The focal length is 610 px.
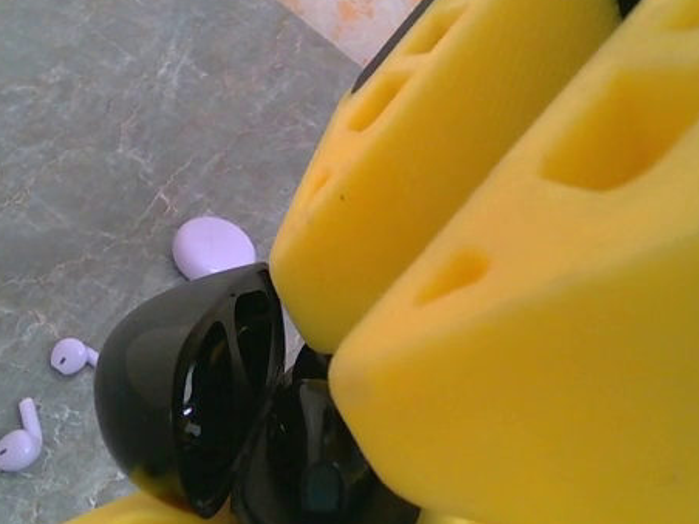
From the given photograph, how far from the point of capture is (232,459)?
0.070 metres

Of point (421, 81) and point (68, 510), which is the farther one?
point (68, 510)

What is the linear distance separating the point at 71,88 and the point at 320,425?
16.55 inches

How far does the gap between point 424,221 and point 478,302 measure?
32 mm

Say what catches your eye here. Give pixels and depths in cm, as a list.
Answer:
- round black charging case (319, 510): 6.0 cm
- lavender round case (214, 246): 34.9 cm

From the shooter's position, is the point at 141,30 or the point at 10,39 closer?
the point at 10,39

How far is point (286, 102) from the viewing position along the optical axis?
0.544 meters

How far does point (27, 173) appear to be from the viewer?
343mm

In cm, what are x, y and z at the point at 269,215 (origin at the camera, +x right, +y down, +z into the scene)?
(-5.6, -3.2, 42.3)

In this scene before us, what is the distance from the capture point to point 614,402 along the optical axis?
3.7 centimetres

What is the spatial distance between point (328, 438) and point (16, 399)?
9.54 inches

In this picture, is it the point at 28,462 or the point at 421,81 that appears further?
the point at 28,462

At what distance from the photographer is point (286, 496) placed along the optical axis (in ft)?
0.202

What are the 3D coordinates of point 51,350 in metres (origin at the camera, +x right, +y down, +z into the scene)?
(-0.140, 0.042, 0.279)

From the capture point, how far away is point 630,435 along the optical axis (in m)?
0.038

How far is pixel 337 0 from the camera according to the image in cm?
72.6

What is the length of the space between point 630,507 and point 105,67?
0.484 m

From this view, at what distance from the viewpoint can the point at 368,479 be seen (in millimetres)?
63
